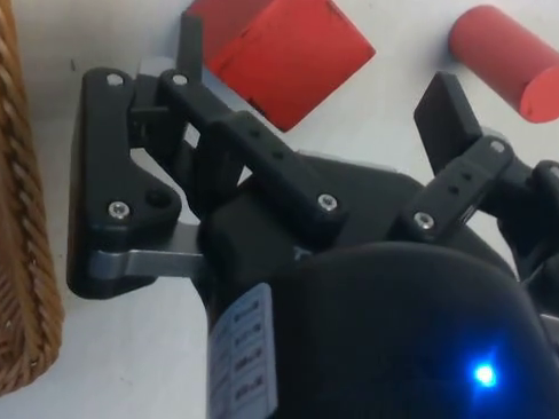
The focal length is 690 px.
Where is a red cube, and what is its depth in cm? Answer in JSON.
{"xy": [280, 44], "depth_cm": 25.7}
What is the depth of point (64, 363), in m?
0.400
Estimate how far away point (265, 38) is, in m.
0.254
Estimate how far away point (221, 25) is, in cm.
26.4
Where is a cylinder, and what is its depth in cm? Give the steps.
Position in the image: (540, 81)
Endpoints: (494, 90), (535, 36)
Apparent size = sqrt((535 - 494)^2 + (90 - 36)^2) = 68 px
Physical size ≈ 2.8 cm
Depth = focal length * physical size / apparent size = 690 * 2.8 / 68 = 28.4 cm
